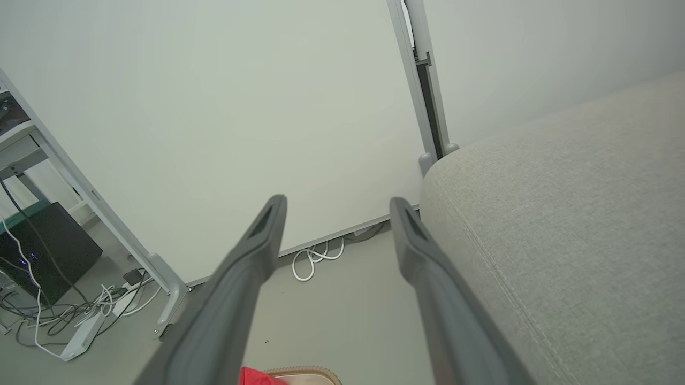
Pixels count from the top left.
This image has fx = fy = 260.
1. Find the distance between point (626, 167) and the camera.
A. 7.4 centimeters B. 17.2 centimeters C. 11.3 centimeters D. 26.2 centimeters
D. 26.2 centimeters
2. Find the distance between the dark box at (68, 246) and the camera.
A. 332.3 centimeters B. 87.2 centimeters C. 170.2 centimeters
C. 170.2 centimeters
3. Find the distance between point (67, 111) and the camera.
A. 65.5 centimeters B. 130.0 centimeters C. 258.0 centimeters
A. 65.5 centimeters
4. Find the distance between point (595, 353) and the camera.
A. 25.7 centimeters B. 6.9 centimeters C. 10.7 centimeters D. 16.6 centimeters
D. 16.6 centimeters
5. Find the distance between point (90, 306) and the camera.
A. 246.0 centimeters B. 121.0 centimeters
B. 121.0 centimeters
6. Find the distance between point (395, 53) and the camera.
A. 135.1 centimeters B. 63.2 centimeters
B. 63.2 centimeters
